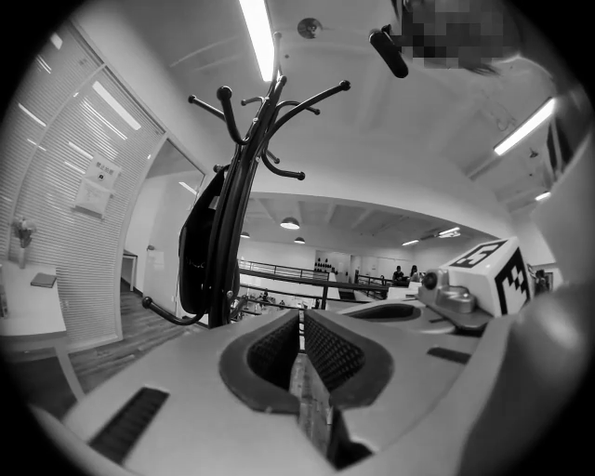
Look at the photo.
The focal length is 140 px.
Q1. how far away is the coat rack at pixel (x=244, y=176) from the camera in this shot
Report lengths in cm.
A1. Roughly 23.4 cm.

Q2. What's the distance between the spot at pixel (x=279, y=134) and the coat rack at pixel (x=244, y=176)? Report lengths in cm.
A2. Close to 247.4 cm.

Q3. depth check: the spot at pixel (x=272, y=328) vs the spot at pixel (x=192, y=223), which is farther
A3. The spot at pixel (x=192, y=223) sits farther back.

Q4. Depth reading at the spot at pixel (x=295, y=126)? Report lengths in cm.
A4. Close to 203.2 cm.

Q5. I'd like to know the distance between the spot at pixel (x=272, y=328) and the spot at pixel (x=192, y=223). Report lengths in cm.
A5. Around 24.2 cm, point to point.

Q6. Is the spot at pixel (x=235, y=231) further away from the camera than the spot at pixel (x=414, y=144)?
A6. No.

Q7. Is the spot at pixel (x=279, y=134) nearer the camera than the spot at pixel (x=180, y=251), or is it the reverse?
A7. The spot at pixel (x=180, y=251) is closest.

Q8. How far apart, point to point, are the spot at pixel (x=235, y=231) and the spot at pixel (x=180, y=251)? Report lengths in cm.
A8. Best guess: 9.4 cm.

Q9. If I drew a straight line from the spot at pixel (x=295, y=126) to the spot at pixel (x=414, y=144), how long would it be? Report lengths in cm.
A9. Straight line: 220.0 cm.

